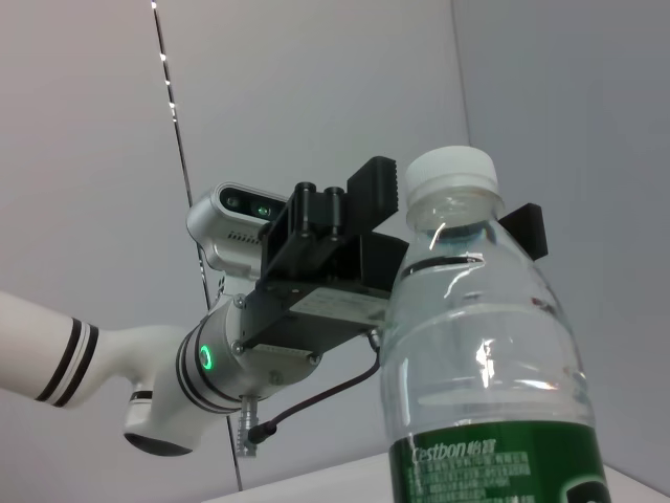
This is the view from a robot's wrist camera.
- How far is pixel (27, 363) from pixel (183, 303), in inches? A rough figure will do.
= 14
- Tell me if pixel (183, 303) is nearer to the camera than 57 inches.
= yes
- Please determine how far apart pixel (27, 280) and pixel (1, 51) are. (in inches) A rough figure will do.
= 10
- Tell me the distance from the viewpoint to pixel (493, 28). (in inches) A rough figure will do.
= 29
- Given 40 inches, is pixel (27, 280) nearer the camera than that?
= yes
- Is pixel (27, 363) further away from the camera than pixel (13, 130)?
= no
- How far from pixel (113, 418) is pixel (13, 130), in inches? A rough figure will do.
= 13
